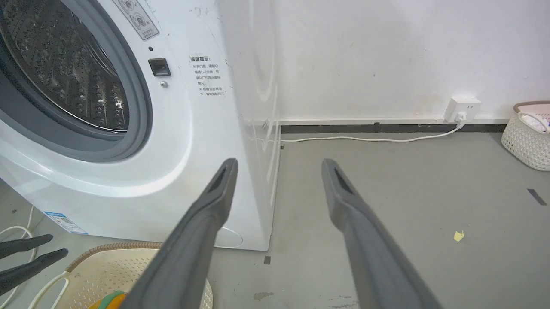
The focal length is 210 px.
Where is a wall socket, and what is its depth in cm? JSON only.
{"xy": [462, 104], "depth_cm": 74.0}
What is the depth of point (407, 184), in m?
0.674
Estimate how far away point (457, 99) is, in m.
0.750
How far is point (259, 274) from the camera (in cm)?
51.1
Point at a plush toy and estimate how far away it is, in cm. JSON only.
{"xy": [117, 297], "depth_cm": 42.1}
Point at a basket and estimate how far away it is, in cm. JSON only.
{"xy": [104, 271], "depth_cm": 45.2}
